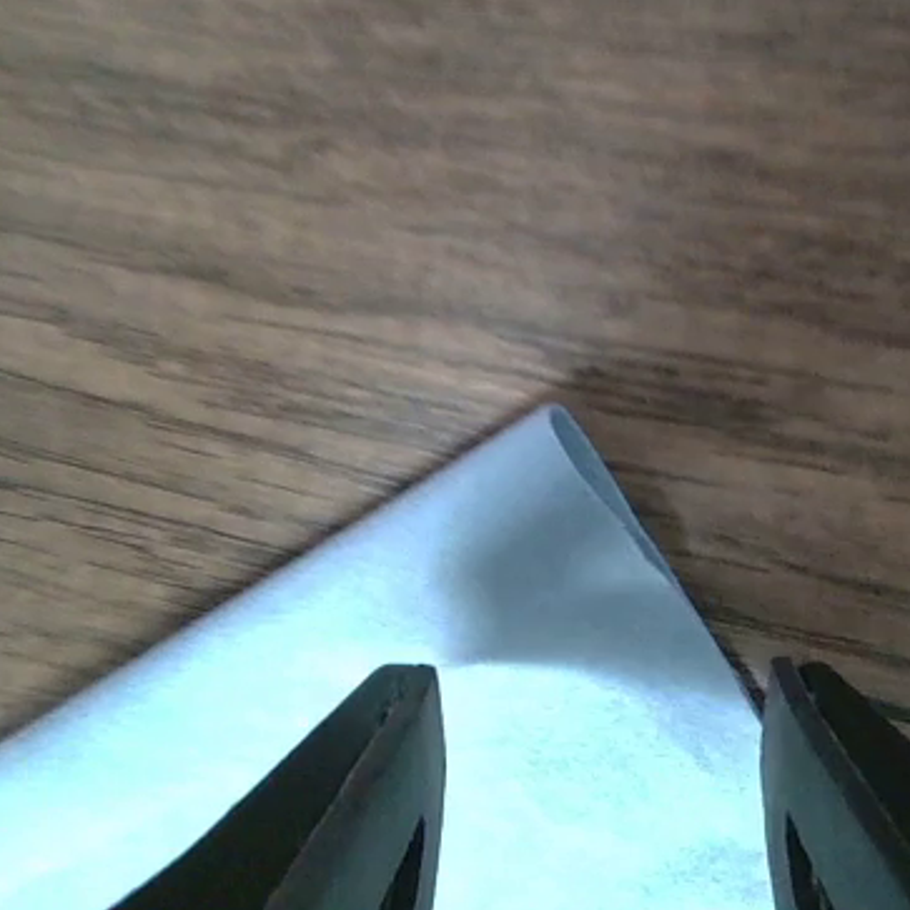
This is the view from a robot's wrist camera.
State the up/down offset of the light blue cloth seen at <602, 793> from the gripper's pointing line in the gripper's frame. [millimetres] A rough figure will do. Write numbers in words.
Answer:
Seventeen millimetres down
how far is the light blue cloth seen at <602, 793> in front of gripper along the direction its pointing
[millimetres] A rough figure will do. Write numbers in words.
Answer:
Six millimetres
